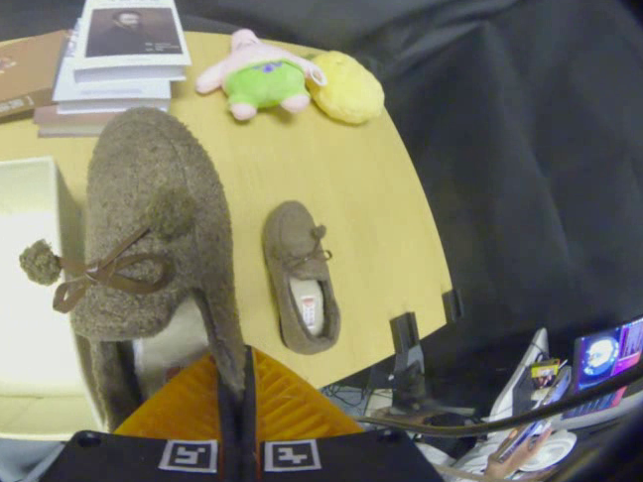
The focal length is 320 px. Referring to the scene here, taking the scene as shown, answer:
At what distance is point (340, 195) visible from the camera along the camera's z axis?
1.928ft

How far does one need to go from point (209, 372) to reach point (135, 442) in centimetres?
5.5

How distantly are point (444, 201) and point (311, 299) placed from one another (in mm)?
984

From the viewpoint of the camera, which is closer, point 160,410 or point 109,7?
point 160,410

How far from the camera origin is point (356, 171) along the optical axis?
2.066 ft

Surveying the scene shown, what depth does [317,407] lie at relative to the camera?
0.317 feet

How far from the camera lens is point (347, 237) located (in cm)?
56.7

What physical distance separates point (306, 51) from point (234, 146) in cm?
44.1

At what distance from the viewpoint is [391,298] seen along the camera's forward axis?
583 millimetres

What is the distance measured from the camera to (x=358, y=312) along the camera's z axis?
21.11 inches

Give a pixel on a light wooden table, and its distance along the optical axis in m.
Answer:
(383, 197), 0.645 m

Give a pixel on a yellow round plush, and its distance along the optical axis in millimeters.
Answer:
[348, 88], 574 millimeters

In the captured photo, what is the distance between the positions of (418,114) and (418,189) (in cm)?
64.3

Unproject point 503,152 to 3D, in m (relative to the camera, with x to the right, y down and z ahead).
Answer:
(0.653, -0.330, 0.963)

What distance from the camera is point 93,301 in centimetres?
10.6

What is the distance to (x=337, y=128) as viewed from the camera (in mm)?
645

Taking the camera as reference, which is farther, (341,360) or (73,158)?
(341,360)

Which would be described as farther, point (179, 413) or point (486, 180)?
point (486, 180)

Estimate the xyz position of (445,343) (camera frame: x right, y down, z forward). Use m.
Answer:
(0.615, 0.550, 1.413)
